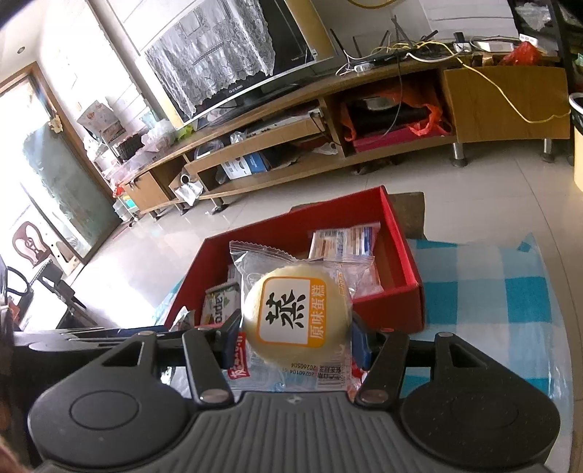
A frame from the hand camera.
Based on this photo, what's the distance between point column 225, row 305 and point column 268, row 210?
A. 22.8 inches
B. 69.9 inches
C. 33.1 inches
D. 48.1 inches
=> C. 33.1 inches
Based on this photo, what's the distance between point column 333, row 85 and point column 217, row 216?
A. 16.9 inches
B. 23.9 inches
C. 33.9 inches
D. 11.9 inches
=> C. 33.9 inches
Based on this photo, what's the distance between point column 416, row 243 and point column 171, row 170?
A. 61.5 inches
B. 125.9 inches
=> A. 61.5 inches
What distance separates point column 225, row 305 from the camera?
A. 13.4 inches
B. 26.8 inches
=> A. 13.4 inches
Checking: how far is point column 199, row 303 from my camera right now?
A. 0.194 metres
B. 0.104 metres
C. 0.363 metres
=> C. 0.363 metres
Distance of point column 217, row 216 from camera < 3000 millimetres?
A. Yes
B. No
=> A. Yes
